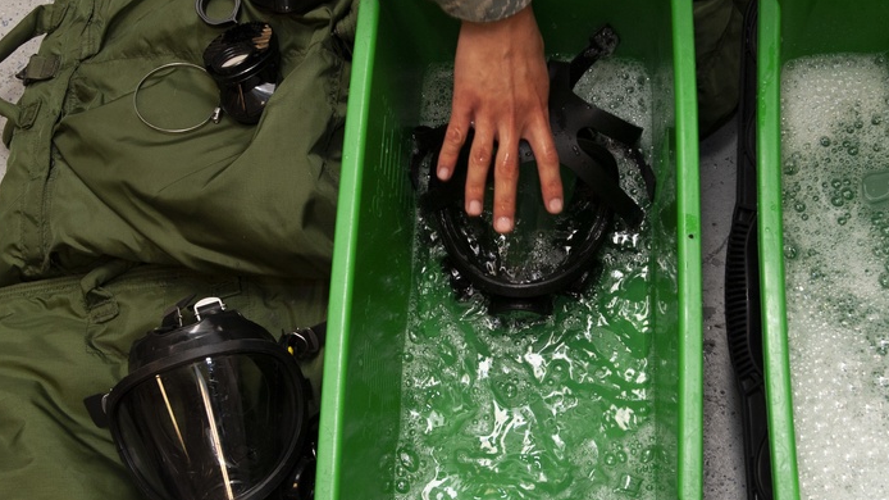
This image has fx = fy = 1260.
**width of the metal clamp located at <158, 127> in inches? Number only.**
3.2

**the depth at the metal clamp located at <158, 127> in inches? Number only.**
46.9

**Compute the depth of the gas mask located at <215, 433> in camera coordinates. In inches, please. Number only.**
43.1

